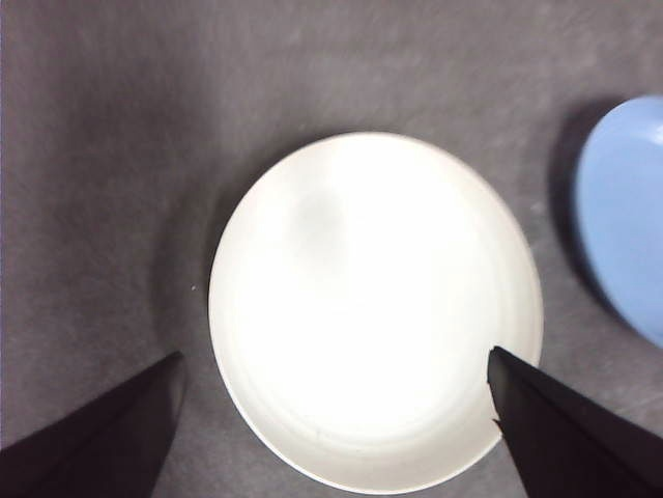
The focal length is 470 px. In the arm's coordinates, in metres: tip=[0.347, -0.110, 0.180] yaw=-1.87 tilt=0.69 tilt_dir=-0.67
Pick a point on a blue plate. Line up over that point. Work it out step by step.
Blue plate: at (617, 194)
Going straight down, the gripper lands at: (264, 373)
Error right in the image ≈ 0.266 m
Error up in the image ≈ 0.134 m
Image right, in the arm's axes = (cos(yaw), sin(yaw)) = (cos(-1.87), sin(-1.87)) = (-0.295, -0.956)
Image up, in the arm's axes = (-sin(yaw), cos(yaw)) = (0.956, -0.295)
Move = error right · image right + error up · image up = 0.266 · (-0.295, -0.956) + 0.134 · (0.956, -0.295) = (0.050, -0.294) m
Target = tip + move = (0.347, -0.110) + (0.050, -0.294) = (0.397, -0.404) m
Distance to move = √(0.050² + (-0.294)²) = 0.298 m
Lined up already (within 0.02 m)? 0.298 ≥ 0.02, so no
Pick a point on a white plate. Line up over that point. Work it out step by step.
White plate: at (374, 270)
Going straight down, the gripper lands at: (264, 373)
Error right in the image ≈ 0.066 m
Error up in the image ≈ 0.063 m
Image right, in the arm's axes = (cos(yaw), sin(yaw)) = (cos(-1.87), sin(-1.87)) = (-0.295, -0.956)
Image up, in the arm's axes = (-sin(yaw), cos(yaw)) = (0.956, -0.295)
Move = error right · image right + error up · image up = 0.066 · (-0.295, -0.956) + 0.063 · (0.956, -0.295) = (0.041, -0.082) m
Target = tip + move = (0.347, -0.110) + (0.041, -0.082) = (0.388, -0.192) m
Distance to move = √(0.041² + (-0.082)²) = 0.092 m
Lined up already (within 0.02 m)? 0.092 ≥ 0.02, so no
